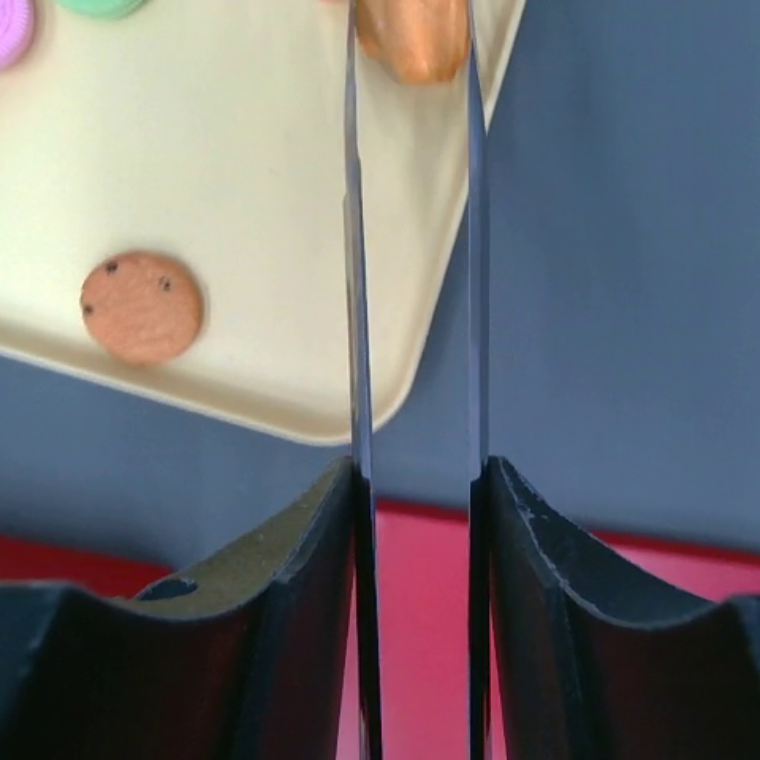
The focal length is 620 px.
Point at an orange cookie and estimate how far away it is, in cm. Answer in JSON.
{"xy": [141, 300], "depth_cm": 22.3}
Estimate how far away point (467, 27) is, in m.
0.197
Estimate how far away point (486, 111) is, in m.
0.204
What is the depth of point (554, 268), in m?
0.224
